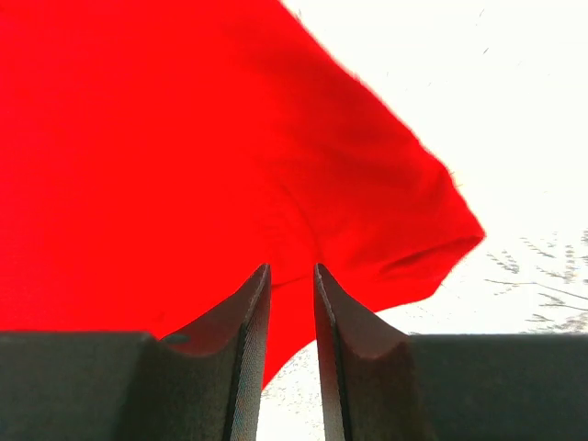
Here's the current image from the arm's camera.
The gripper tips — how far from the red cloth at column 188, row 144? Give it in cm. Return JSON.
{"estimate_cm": 8.9}
